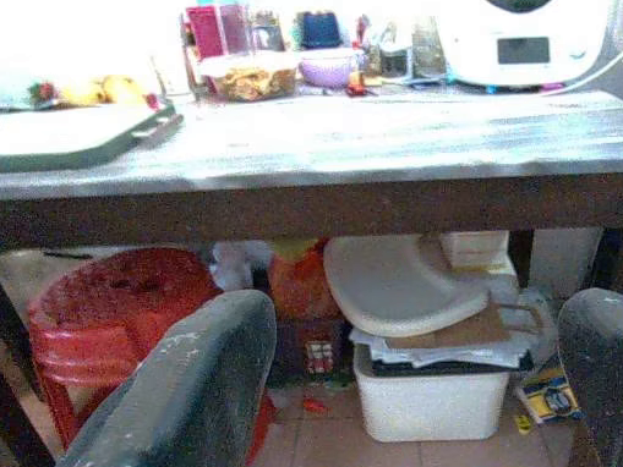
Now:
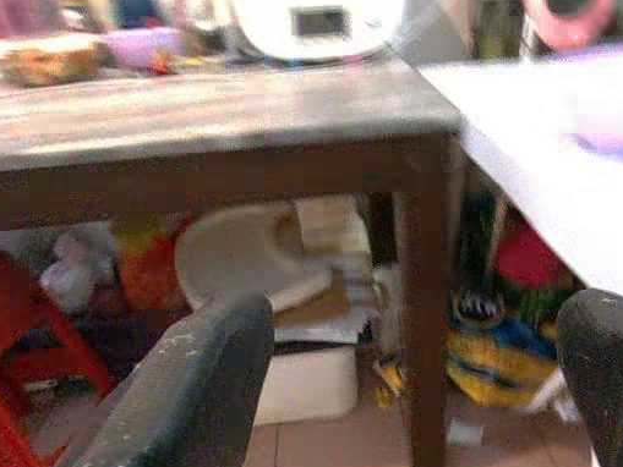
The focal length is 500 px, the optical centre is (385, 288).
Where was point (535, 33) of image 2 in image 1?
out of view
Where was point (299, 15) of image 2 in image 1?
[503, 44]
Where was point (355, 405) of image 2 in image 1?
[496, 429]
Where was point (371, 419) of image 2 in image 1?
[512, 446]
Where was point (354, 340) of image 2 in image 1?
[515, 364]
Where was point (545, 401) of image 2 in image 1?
out of view
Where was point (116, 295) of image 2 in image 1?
hidden
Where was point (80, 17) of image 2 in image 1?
[269, 37]
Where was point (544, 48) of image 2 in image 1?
out of view
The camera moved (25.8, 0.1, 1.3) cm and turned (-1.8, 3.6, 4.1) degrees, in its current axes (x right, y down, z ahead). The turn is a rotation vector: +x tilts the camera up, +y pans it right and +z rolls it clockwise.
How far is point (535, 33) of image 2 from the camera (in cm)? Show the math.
In image 1: out of view, so can't triangulate
Depth ≈ 79.6 cm
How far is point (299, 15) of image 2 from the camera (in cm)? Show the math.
In image 1: (503, 44)
Lens distortion: small
Without the rotation = (503, 44) rotated by (1.8, -3.6, -4.1) degrees = (454, 20)
Shift in x = 454 − 299 = 155 px
Pixels from centre = 454 − 385 = 69 px
Depth = (focal length × move right − pixels from centre × move ahead) ÷ shift = (500 × 25.8 − 69 × 1.3) ÷ 155 = (12900 − 89.7) ÷ 155 = 12810.3 ÷ 155 = 82.6 cm
